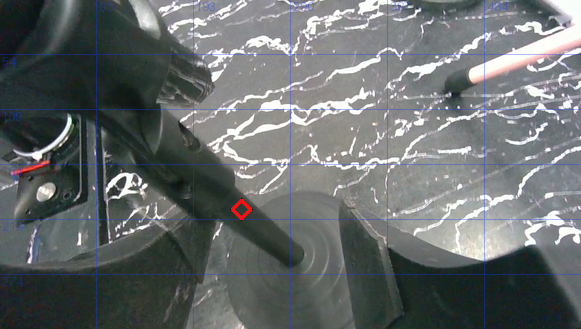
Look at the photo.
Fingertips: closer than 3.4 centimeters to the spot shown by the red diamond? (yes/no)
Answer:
yes
